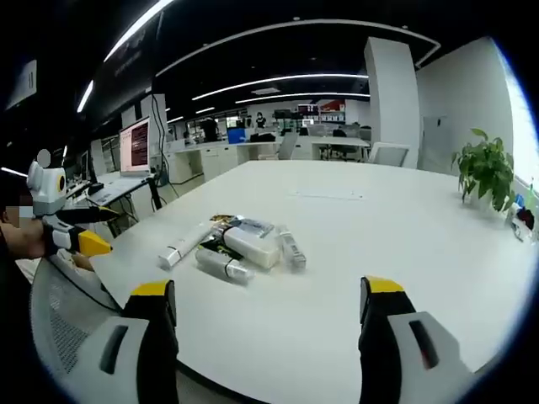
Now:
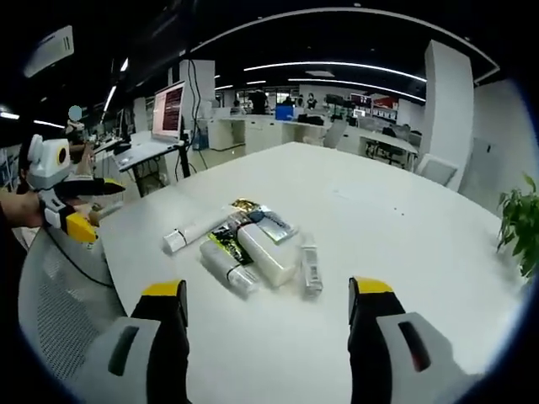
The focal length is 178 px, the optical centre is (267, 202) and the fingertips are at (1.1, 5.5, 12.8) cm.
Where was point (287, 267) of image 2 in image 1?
[272, 250]
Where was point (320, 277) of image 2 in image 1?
[301, 251]
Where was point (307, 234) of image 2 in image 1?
[281, 226]
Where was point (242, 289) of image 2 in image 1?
[240, 278]
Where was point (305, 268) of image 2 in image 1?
[286, 248]
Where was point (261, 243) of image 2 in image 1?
[246, 240]
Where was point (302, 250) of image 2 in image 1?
[281, 237]
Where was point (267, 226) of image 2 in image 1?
[246, 228]
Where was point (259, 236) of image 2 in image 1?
[243, 235]
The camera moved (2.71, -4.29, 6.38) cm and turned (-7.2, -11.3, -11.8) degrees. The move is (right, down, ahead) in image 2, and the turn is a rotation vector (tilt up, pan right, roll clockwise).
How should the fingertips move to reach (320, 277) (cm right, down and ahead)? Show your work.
Same point in image 1: (301, 251)
Lens distortion: too large to triangulate
Estimated depth: about 23.7 cm
Right of the camera: about 7.8 cm
Down from the camera: about 11.0 cm
From the fingertips = (right, down, depth) - fingertips = (7.8, 11.0, 23.7) - (1.1, 5.5, 12.8) = (6.7, 5.5, 10.9) cm
Would the fingertips close on that exact spot? no
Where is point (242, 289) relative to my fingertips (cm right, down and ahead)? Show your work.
Same point in image 1: (240, 278)
Lens distortion: too large to triangulate
Estimated depth: about 23.9 cm
Right of the camera: about -3.7 cm
Down from the camera: about 12.9 cm
From the fingertips = (right, down, depth) - fingertips = (-3.7, 12.9, 23.9) - (1.1, 5.5, 12.8) = (-4.8, 7.4, 11.1) cm
Would the fingertips close on that exact spot? no
